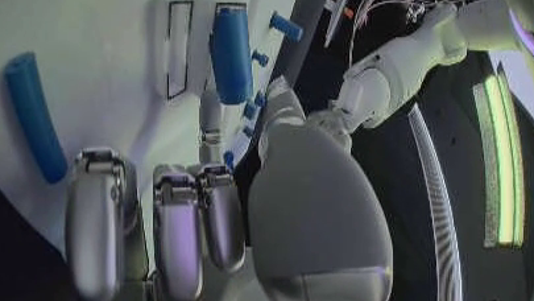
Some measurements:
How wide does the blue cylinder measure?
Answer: I'd say 3.1 centimetres.
